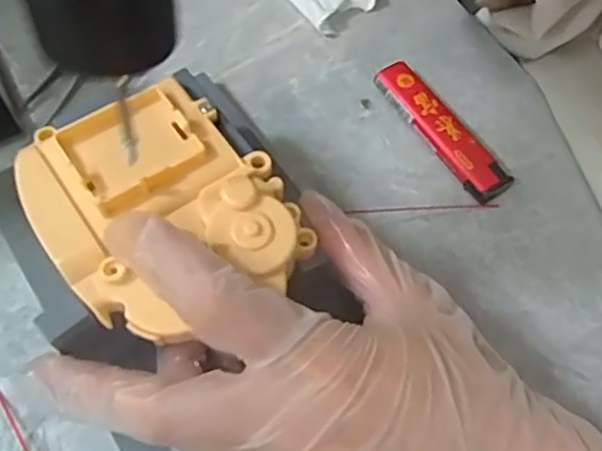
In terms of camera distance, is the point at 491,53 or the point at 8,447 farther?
the point at 491,53

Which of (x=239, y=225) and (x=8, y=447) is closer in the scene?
(x=239, y=225)

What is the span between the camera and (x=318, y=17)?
31.4 cm

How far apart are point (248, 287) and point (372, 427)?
5.4 centimetres

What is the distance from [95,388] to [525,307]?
0.545ft

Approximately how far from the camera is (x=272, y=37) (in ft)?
1.052

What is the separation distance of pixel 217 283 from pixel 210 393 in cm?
3.4

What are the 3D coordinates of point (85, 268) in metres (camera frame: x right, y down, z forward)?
(-0.067, 0.013, 0.205)

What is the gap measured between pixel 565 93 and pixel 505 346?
0.433 feet

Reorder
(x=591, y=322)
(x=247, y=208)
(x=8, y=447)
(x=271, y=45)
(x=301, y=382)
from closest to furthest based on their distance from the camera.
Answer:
(x=301, y=382) → (x=247, y=208) → (x=8, y=447) → (x=591, y=322) → (x=271, y=45)

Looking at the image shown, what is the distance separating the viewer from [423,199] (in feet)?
0.922

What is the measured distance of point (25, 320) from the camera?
0.254m

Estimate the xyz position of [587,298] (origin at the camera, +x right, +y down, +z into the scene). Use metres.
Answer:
(0.118, 0.030, 0.265)

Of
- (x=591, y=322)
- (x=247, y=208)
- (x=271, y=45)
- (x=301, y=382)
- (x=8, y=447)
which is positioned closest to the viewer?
(x=301, y=382)

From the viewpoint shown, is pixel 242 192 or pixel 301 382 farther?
pixel 242 192

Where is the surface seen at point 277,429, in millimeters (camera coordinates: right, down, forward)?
(-7, 58, 187)

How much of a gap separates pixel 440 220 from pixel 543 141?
0.220ft

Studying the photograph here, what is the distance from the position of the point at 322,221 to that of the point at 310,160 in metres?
0.064

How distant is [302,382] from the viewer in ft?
0.598

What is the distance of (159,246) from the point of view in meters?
0.190

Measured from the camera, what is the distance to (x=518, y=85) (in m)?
0.312

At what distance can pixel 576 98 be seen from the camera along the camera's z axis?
11.98 inches

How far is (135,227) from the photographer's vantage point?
0.197 meters
